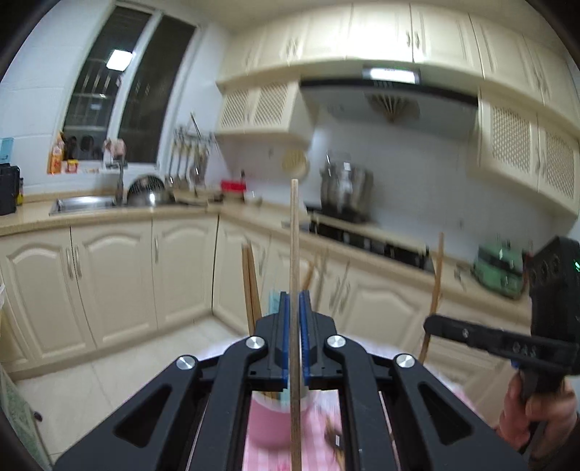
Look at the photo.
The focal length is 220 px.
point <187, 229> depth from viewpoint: 111.1 cm
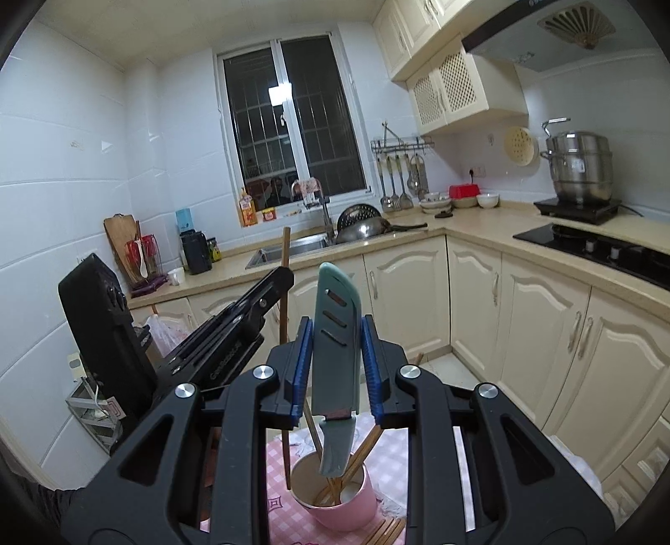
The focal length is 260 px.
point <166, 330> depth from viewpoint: 100.4 cm
